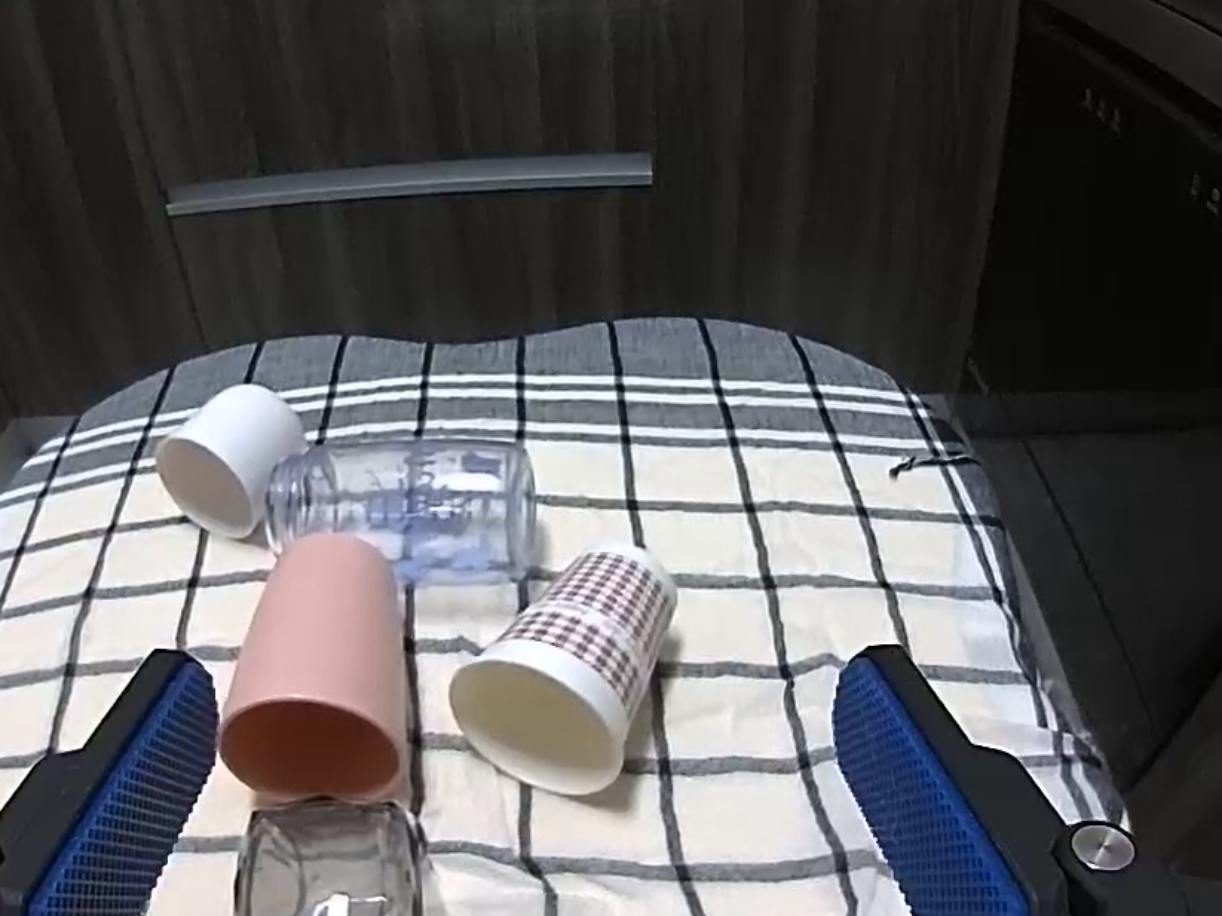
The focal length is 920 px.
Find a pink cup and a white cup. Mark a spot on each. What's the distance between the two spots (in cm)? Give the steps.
Pink cup: at (317, 691), depth: about 31.9 cm
White cup: at (217, 462), depth: about 45.3 cm
Offset in the image plane: about 11.2 cm
Depth offset = 45.3 - 31.9 = 13.4 cm
Straight-line distance = sqrt(offset in the image plane^2 + depth offset^2) = sqrt(11.2^2 + 13.4^2) = 17.5 cm
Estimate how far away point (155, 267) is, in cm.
112.4
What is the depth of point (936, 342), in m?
1.099
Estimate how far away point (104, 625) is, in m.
0.439
